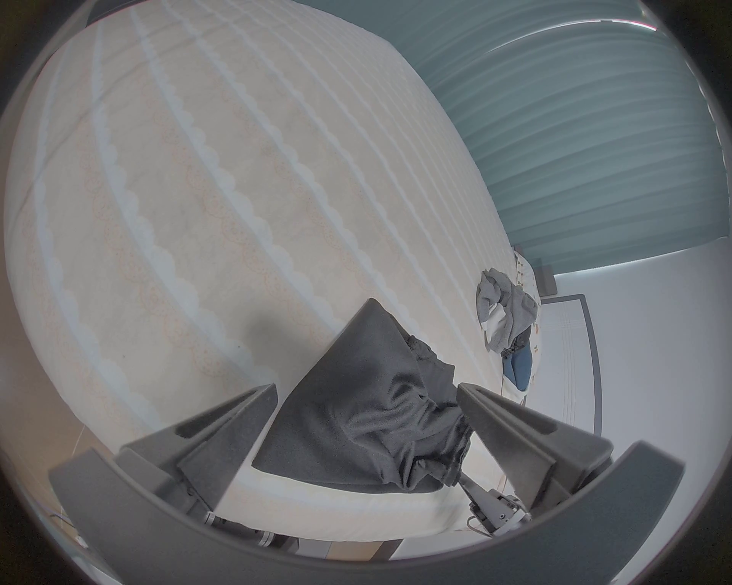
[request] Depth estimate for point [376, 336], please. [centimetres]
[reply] 20 cm.
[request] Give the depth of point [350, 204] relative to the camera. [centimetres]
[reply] 22 cm.
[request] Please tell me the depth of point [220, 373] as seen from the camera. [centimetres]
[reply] 12 cm.
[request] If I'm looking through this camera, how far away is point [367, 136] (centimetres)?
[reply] 27 cm.
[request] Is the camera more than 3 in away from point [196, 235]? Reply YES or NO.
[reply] YES.
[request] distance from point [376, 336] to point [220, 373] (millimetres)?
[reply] 142 mm.
